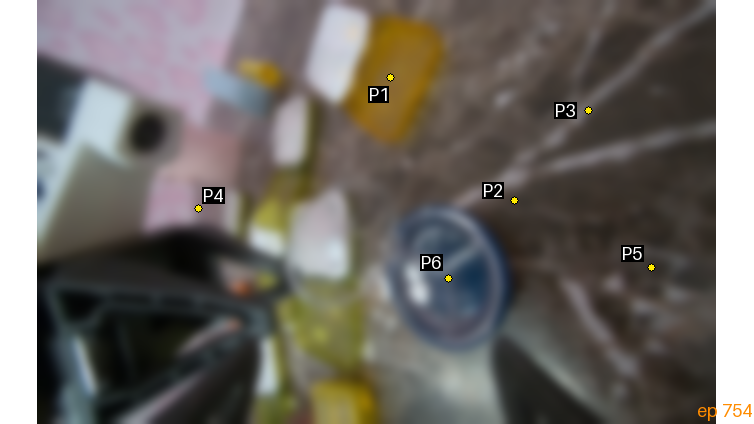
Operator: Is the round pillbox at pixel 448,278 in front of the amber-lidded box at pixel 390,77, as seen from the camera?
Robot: yes
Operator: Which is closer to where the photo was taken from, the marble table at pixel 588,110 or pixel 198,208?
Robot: The marble table at pixel 588,110 sits closer.
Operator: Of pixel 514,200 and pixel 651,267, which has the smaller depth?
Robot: Pixel 651,267, by the look of it.
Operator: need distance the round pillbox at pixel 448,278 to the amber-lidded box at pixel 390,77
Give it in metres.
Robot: It comes to 0.143 metres.
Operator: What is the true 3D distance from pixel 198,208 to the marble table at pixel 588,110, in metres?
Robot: About 0.833 metres.
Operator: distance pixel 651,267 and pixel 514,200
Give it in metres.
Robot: Around 0.054 metres, point to point.
